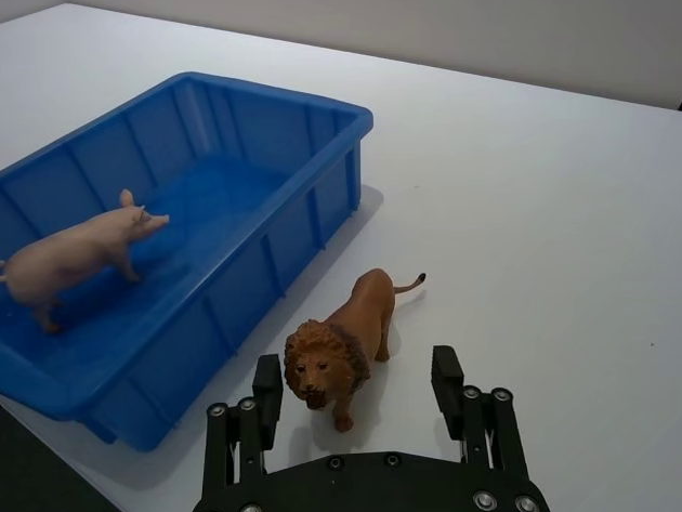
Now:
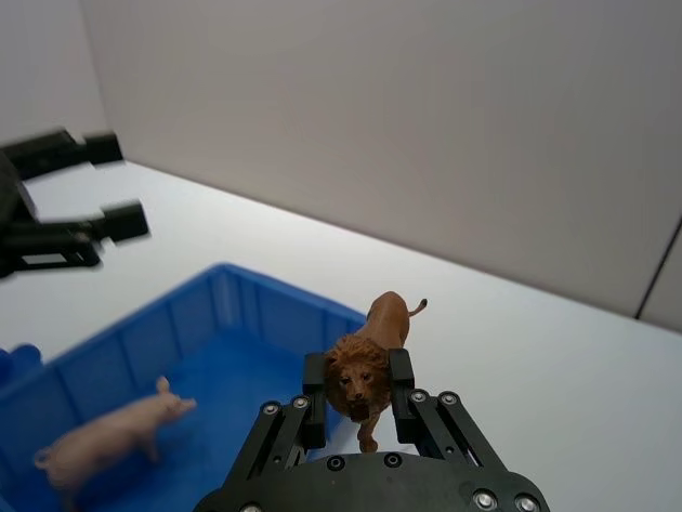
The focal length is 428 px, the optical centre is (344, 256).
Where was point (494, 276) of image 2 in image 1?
[506, 81]
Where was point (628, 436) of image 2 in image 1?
[656, 222]
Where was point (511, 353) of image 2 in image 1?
[526, 153]
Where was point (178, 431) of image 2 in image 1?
[157, 252]
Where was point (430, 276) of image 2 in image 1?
[432, 85]
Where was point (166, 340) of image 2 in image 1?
[130, 161]
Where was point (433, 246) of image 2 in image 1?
[435, 53]
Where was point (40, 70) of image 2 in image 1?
out of view
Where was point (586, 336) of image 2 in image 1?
[612, 130]
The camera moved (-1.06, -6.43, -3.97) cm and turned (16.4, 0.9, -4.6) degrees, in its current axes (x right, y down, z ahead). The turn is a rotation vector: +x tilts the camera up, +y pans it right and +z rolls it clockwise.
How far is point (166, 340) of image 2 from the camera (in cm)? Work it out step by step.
In image 1: (130, 161)
Lens distortion: small
Corrected for the turn = (130, 161) rotated by (-16.4, -0.9, 4.6) degrees = (131, 268)
Shift in y = 268 - 340 = -72 px
Pixels from centre = 268 - 256 = 12 px
Depth = (focal length * move down - pixels from centre * move ahead) / shift = (428 * (-6.43) - 12 * (-3.97)) / (-72) = (-2752.04 - (-47.64)) / (-72) = -2704.4 / (-72) = 37.6 cm
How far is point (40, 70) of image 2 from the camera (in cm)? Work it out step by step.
In image 1: out of view, so can't triangulate
Estimated depth ≈ 71.9 cm
